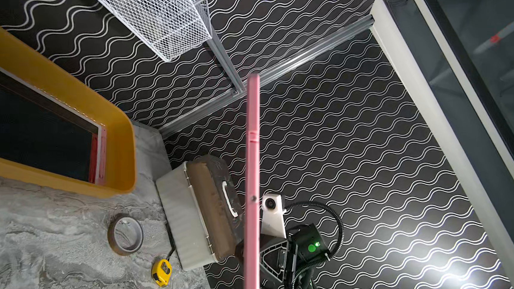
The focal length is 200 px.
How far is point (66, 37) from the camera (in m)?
0.43
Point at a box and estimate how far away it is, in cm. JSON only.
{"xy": [121, 154], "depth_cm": 52.4}
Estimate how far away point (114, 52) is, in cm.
50.6
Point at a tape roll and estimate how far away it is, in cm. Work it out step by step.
Location: (125, 236)
Endpoints: (109, 225), (141, 246)
Apparent size = √((141 − 109)² + (246 − 225)²) = 38 px
Real size ≈ 8.8 cm
Distance = focal length × real size / apparent size = 200 × 8.8 / 38 = 46.3 cm
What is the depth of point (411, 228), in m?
0.65
